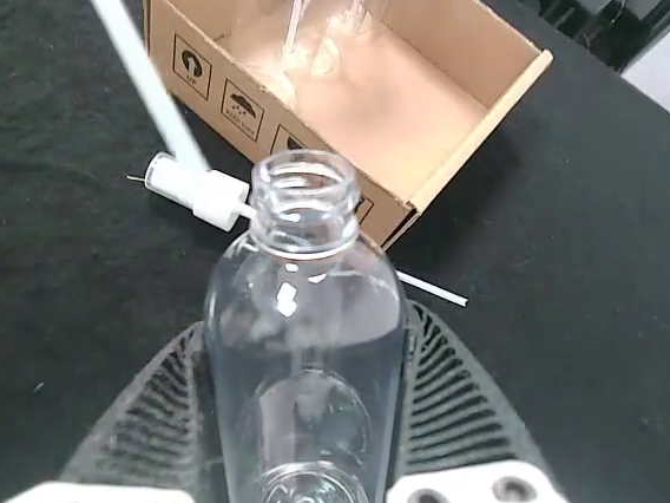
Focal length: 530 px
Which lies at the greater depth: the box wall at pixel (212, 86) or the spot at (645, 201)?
I think the spot at (645, 201).
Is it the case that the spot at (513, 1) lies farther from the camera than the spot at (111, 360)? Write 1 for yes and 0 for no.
1
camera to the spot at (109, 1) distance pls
About 27.6cm from the camera.
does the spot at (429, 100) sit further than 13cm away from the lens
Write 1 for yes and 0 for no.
1
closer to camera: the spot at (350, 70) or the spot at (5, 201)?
It looks like the spot at (5, 201) is nearer.
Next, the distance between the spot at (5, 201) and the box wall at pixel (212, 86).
They're about 9.8cm apart.
